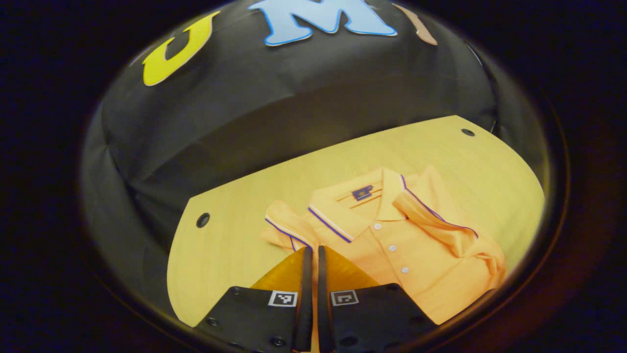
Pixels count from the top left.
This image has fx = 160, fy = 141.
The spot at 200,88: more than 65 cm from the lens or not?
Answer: Nope.
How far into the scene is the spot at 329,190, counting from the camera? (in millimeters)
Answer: 262 mm.
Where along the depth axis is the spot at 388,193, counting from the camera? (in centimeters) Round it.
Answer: 22 cm.
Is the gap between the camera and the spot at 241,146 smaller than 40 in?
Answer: Yep.
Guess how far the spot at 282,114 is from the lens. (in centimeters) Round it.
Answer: 38 cm.
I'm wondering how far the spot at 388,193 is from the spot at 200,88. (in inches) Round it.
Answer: 21 in.
